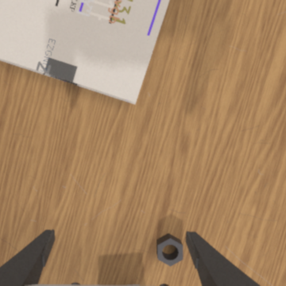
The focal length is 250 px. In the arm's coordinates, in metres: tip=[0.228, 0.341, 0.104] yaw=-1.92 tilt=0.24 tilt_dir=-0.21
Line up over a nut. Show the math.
Nut: pixel (171, 256)
Going straight down, the gripper lands at: (122, 208)
Gap right in the picture ≈ 0.039 m
Gap up in the picture ≈ -0.036 m
Picture right, in the arm's axes = (cos(yaw), sin(yaw)) = (cos(-1.92), sin(-1.92)) = (-0.342, -0.940)
Picture up, in the arm's axes = (-sin(yaw), cos(yaw)) = (0.940, -0.342)
Move = gap right × picture right + gap up × picture up = 0.039 × (-0.342, -0.940) + (-0.036) × (0.940, -0.342) = (-0.047, -0.024) m
Goal = tip + move = (0.228, 0.341) + (-0.047, -0.024) = (0.181, 0.317) m
Distance to move = √((-0.047)² + (-0.024)²) = 0.053 m
Lined up before moving (within 0.02 m)? 0.053 ≥ 0.02, so no
